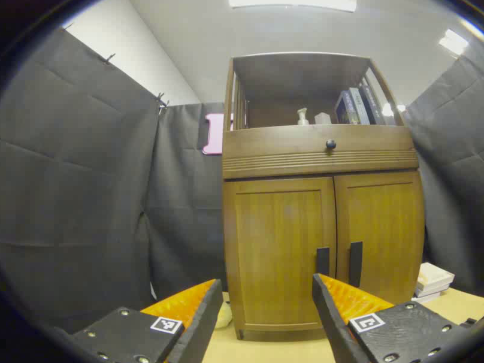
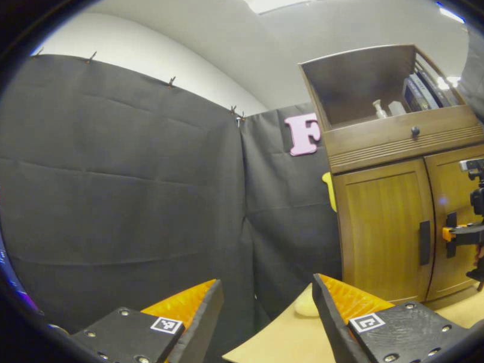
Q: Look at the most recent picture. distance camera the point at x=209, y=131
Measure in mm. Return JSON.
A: {"answer_mm": 1468}
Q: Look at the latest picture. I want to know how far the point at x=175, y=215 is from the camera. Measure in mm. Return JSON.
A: {"answer_mm": 1022}
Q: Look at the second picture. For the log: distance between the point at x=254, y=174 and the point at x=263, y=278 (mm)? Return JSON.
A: {"answer_mm": 938}
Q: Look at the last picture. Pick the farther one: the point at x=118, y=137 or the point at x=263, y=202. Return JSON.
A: {"answer": "point at x=263, y=202"}
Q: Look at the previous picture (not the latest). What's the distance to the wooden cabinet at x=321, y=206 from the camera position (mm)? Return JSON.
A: {"answer_mm": 403}
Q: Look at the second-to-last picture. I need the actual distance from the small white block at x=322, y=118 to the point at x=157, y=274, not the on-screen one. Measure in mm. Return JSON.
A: {"answer_mm": 1395}
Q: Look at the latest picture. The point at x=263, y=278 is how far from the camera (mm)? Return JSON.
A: {"answer_mm": 1281}
